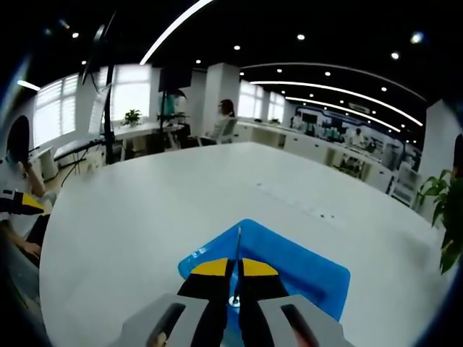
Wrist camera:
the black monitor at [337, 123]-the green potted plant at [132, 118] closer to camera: The green potted plant.
